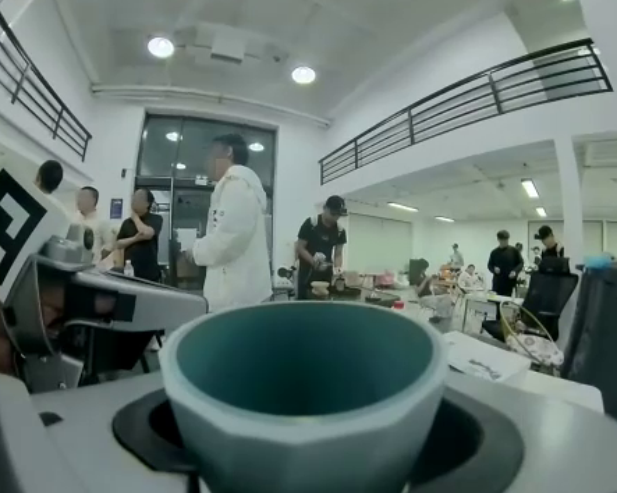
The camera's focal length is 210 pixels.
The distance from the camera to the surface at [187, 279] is 4.868 m.
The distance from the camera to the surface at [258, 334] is 0.078 m.
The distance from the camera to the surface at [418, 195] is 4.653 m.
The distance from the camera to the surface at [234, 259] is 0.968 m.
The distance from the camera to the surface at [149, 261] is 1.732 m.
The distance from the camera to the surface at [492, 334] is 1.273 m.
